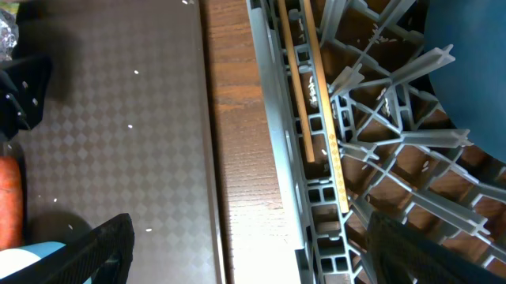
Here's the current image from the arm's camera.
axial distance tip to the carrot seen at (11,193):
17.7 cm
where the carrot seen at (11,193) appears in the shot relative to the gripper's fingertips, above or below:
above
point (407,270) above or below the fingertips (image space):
below
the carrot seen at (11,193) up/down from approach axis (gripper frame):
down by 11.4 cm
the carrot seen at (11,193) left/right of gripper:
left
